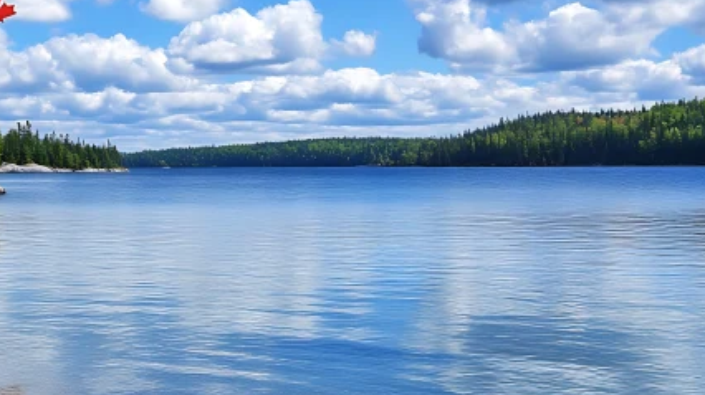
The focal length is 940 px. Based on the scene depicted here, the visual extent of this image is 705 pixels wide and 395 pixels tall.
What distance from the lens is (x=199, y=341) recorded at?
13662mm

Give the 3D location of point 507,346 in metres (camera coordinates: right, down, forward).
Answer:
(2.18, 2.13, 13.87)

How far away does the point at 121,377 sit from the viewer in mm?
10990

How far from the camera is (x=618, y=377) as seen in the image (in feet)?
39.1

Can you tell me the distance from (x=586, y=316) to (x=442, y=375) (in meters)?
5.96

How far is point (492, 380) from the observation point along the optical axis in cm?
1149

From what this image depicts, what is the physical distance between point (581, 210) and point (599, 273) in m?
33.0

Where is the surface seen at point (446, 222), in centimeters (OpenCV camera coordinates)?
(436, 118, 4569)

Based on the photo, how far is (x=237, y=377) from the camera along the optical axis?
11.2m

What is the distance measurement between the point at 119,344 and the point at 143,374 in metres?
2.11

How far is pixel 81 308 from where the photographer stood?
16.7 meters

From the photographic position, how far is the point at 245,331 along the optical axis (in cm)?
1470

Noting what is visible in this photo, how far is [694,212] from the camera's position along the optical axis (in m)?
52.0

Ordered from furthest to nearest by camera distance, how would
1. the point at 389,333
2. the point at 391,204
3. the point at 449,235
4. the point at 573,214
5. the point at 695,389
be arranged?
the point at 391,204 > the point at 573,214 > the point at 449,235 > the point at 389,333 > the point at 695,389

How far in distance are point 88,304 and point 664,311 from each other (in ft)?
34.1

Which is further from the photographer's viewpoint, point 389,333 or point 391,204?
point 391,204

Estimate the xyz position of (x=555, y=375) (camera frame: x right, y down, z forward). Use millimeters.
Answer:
(2437, 2176, 11907)

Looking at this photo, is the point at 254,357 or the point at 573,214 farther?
the point at 573,214

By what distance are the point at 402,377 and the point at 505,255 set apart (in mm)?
17525

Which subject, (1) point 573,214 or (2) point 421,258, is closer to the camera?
(2) point 421,258

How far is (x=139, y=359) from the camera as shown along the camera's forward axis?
39.9ft

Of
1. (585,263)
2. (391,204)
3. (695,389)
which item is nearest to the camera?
(695,389)

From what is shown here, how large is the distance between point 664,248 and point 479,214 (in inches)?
904
